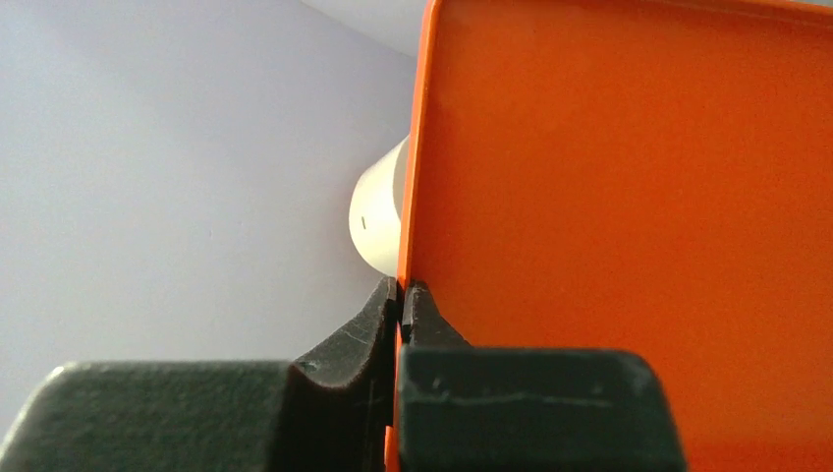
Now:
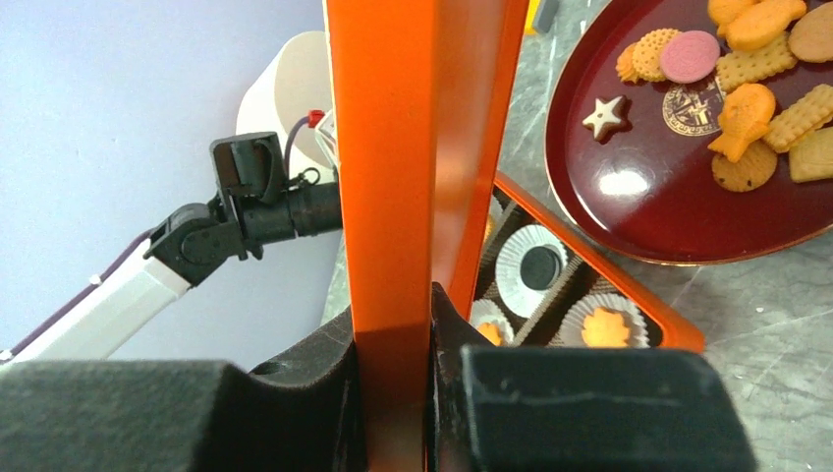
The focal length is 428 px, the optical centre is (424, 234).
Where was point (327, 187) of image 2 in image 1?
hidden
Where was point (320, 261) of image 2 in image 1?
hidden
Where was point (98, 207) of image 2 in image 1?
[222, 284]
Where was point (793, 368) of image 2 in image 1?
out of view
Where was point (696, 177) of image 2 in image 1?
out of view
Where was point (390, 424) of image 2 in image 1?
moved
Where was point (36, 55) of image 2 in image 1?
[190, 149]
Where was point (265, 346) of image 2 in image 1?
hidden
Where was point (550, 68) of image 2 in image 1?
hidden
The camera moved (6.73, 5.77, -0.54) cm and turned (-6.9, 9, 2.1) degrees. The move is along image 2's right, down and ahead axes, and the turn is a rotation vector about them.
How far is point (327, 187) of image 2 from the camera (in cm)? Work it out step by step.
In image 1: hidden, so can't triangulate
Depth ≈ 47.5 cm
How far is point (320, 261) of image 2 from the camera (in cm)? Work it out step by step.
In image 1: hidden, so can't triangulate
Depth ≈ 88.0 cm
